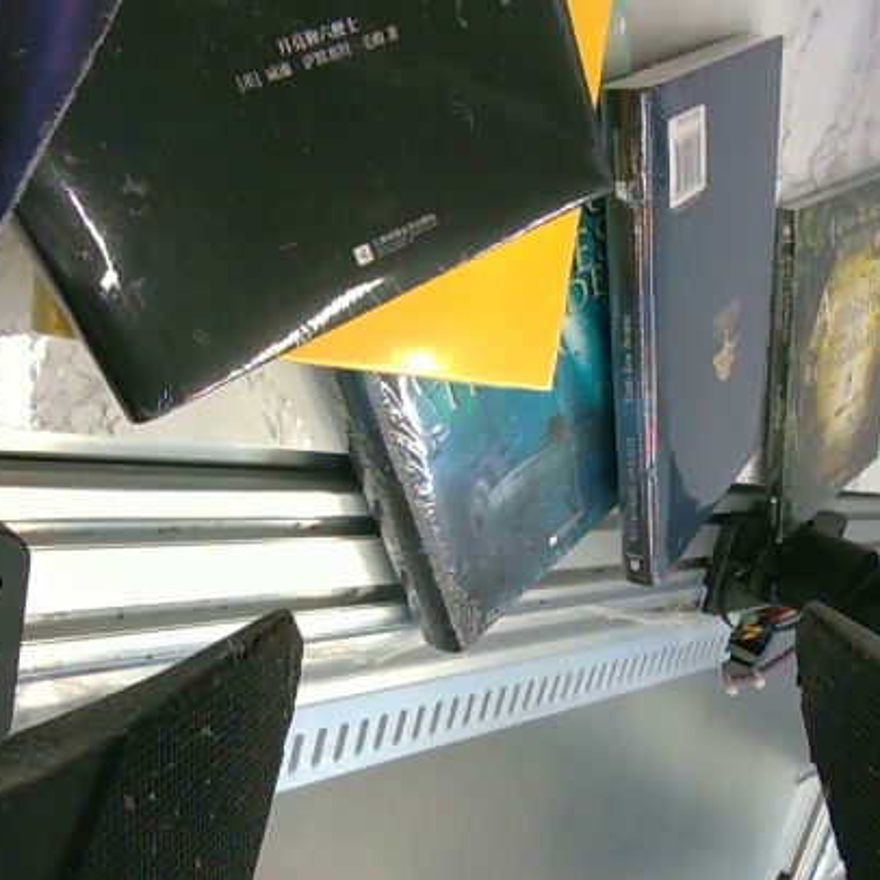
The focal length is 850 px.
If the navy book located at 692,124's image x-coordinate (increasing rightward) were mistakenly reported using the yellow book located at 484,324's, would the value be too small or too large?
A: too large B: too small
Answer: B
Scanning the photo from top to bottom, do you reach the yellow book located at 484,324 after the navy book located at 692,124?
A: yes B: no
Answer: A
A pointer held at the navy book located at 692,124 should indicate the yellow book located at 484,324. Which way in the image does it aim horizontally, left or right?
A: left B: right
Answer: A
